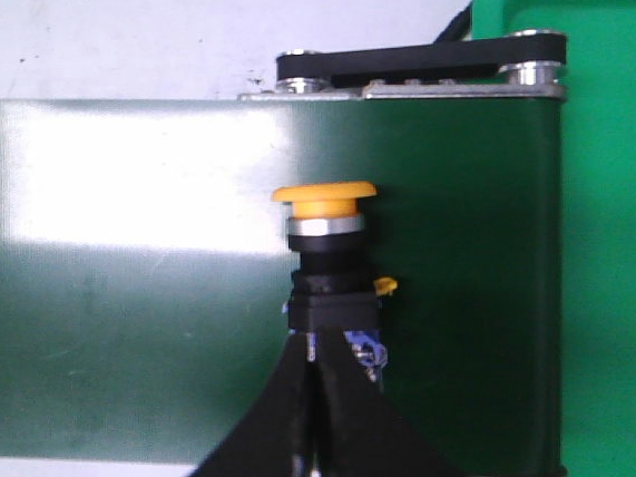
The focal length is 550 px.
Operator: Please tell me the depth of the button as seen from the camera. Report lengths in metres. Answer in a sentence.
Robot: The camera's distance to the button comes out to 0.195 meters.
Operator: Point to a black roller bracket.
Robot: (424, 64)
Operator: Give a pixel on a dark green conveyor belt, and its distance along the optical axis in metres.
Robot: (125, 305), 0.219 meters
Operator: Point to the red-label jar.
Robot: This image doesn't seem to have a red-label jar in it.
